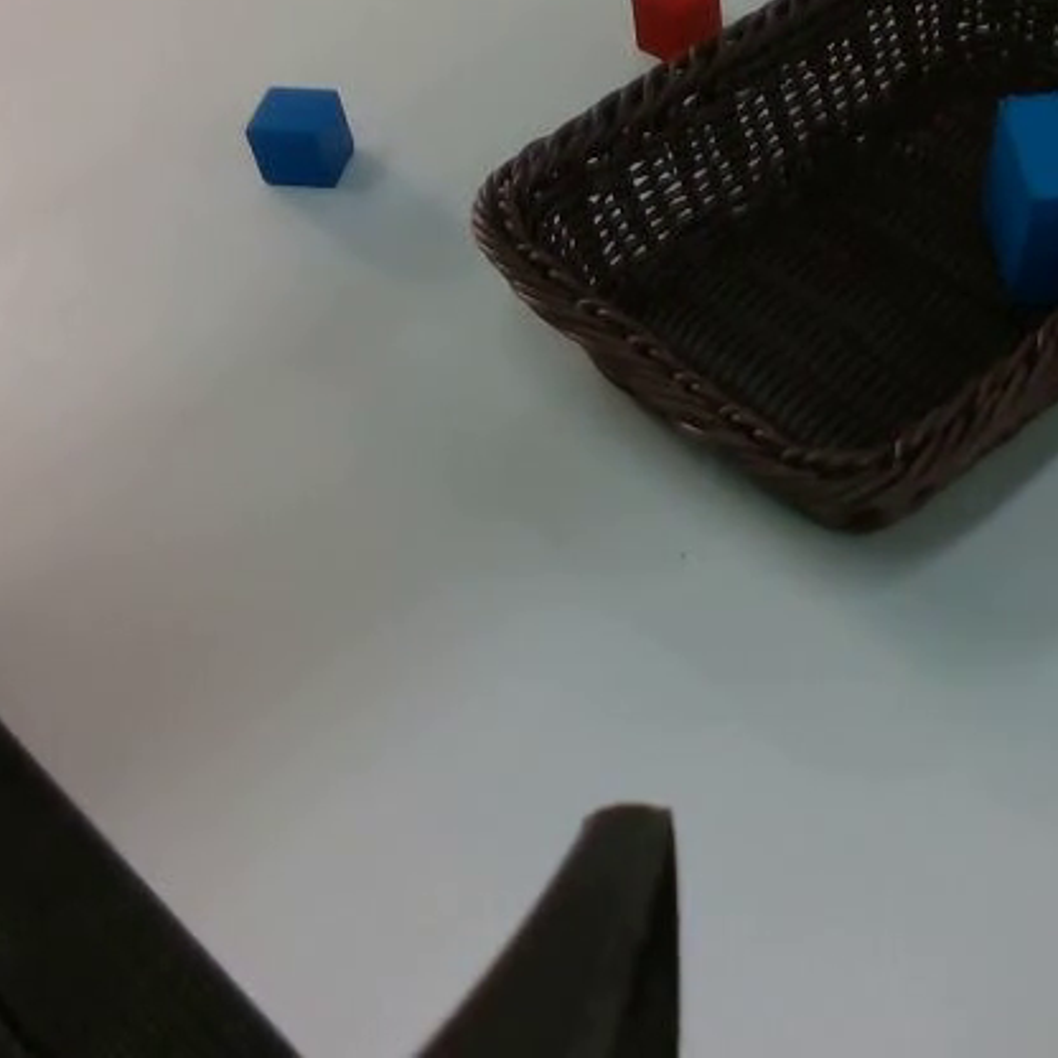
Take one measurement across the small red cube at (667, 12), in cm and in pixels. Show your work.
Real span ≈ 3.8 cm
Opposite edges: (632, 12), (721, 12)
Apparent span = 721 − 632 = 89 px
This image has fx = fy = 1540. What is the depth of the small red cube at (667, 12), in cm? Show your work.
Distance from the camera = focal length × real span ÷ apparent span = 1540 × 3.8 ÷ 89 = 65.8 cm
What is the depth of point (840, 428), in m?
0.518
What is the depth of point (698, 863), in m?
0.425
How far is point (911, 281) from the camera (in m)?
0.564
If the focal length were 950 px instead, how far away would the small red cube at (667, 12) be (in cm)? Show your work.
Distance from the camera = focal length × real span ÷ apparent span = 950 × 3.8 ÷ 89 = 40.6 cm
